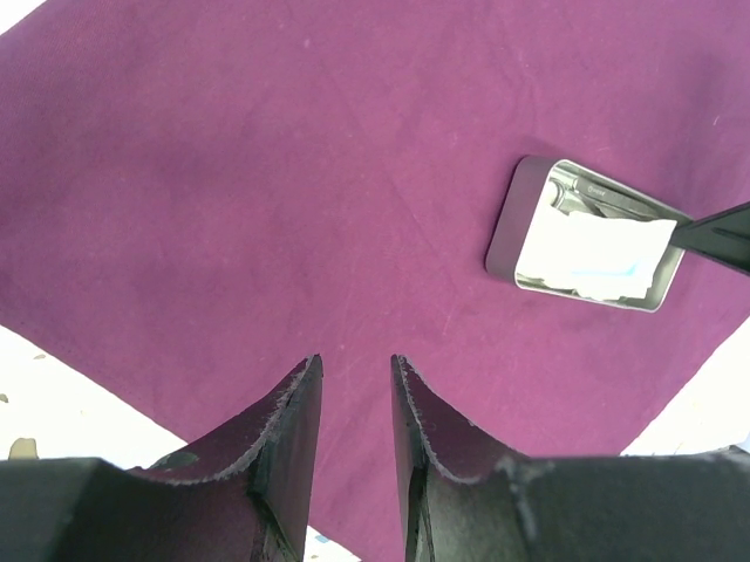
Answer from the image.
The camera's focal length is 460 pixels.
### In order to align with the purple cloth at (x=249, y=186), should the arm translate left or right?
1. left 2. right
1. left

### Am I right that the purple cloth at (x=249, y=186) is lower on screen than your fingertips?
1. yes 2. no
2. no

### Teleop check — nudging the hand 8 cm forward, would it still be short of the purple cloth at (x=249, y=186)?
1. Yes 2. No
1. Yes

